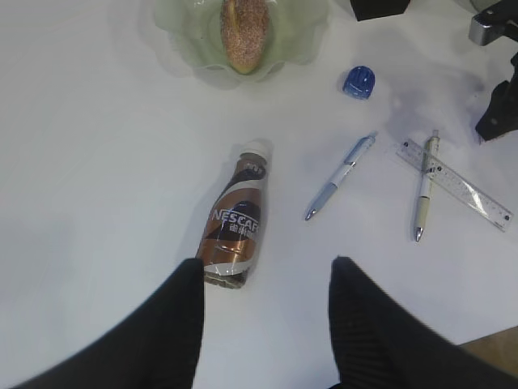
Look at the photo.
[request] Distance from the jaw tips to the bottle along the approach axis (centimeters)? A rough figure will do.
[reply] 25 cm
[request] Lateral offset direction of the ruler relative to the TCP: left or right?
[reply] right
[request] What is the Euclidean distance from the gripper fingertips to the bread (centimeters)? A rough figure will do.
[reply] 43 cm
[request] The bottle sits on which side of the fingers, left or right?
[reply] left
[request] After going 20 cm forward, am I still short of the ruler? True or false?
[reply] true
